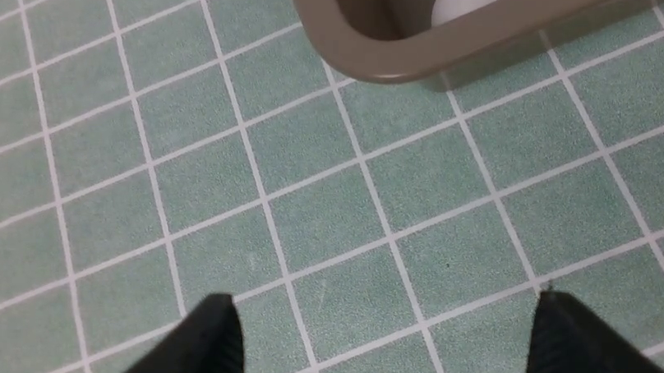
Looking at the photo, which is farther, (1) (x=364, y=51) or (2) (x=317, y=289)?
(2) (x=317, y=289)

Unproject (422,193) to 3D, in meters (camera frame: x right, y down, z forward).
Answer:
(0.039, 0.003, 0.314)

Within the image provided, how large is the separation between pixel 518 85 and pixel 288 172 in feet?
0.356

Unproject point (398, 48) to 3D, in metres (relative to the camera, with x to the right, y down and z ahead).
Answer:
(0.022, -0.044, 0.237)

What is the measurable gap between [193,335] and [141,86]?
28.7 centimetres

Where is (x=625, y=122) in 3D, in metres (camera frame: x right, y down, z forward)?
(0.121, -0.026, 0.300)

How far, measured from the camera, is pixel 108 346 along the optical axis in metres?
0.330

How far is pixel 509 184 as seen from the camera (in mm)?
305

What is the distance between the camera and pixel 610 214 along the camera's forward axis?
0.291 meters

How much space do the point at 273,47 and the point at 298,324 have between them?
0.134 meters

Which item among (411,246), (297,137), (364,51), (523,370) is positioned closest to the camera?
(364,51)

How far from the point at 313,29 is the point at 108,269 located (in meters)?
0.161

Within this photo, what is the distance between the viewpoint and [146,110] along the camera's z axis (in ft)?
1.194

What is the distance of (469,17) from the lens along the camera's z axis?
23.4 cm

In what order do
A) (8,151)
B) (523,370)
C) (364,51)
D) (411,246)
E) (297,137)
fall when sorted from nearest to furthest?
(364,51) → (523,370) → (411,246) → (297,137) → (8,151)

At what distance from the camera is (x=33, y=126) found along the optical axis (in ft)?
1.242

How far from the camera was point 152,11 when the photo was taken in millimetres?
383

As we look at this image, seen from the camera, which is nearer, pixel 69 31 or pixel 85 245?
pixel 85 245

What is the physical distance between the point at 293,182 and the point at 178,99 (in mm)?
76

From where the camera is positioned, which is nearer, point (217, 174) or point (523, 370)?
point (523, 370)

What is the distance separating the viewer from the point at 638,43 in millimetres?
309

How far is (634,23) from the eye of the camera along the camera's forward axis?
312 mm

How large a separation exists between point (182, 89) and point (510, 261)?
6.96 inches
